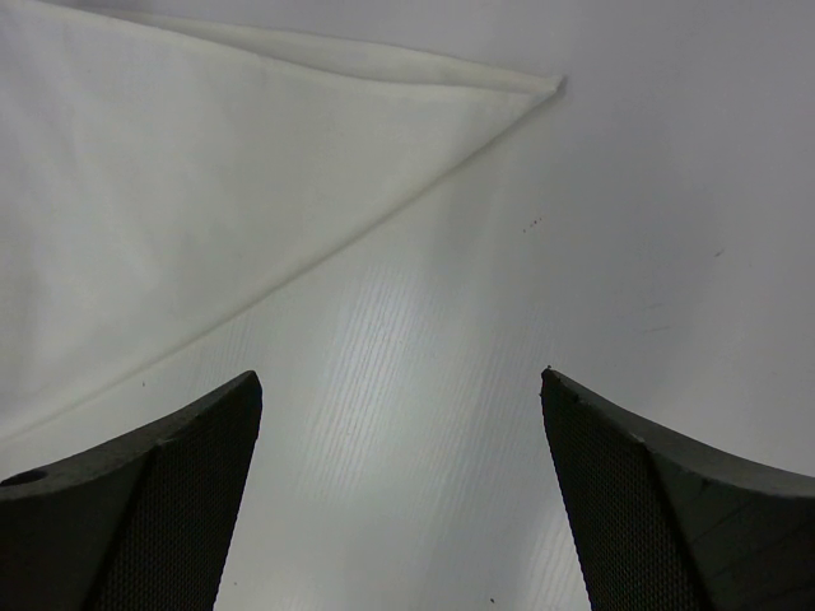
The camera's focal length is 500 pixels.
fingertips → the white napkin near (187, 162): 344 mm.
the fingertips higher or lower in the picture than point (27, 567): Higher.
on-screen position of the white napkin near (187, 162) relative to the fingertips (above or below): Above.
